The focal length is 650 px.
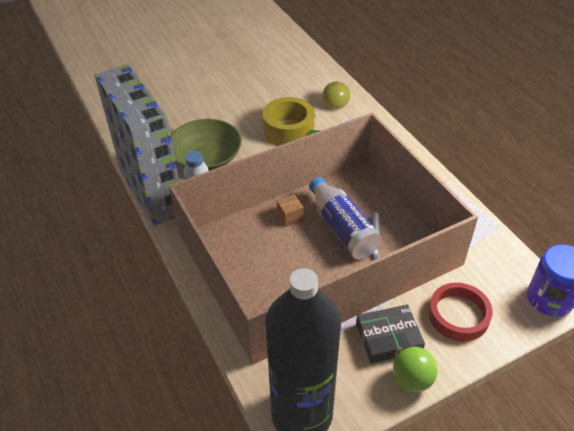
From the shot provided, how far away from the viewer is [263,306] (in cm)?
104.3

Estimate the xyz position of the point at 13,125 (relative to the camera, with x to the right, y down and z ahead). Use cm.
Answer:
(-112.2, -36.9, 265.3)

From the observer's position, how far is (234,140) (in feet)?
4.239

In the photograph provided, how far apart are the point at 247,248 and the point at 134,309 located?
1.017 metres

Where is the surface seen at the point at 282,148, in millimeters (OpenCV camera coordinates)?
(-7, -117, 1134)

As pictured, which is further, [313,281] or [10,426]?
[10,426]

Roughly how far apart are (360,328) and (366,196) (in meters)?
0.303

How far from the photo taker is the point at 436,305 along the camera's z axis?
1016mm

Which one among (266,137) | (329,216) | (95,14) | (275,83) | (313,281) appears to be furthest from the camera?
(95,14)

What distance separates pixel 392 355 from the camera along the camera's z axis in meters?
0.969

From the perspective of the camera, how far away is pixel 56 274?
212.5cm

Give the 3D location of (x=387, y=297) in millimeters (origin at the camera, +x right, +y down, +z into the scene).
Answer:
(161, 132, 1042)

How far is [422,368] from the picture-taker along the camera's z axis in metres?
0.901

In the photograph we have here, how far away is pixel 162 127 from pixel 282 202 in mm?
252

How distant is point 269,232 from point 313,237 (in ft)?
0.259

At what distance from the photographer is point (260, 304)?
3.430ft

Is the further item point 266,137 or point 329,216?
point 266,137

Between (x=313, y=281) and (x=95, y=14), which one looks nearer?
(x=313, y=281)

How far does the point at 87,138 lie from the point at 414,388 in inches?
79.57

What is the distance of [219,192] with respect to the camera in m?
1.129

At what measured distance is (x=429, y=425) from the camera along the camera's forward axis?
175.8 centimetres

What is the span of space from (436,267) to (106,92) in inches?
24.14

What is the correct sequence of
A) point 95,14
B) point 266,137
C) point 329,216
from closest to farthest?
point 329,216 < point 266,137 < point 95,14
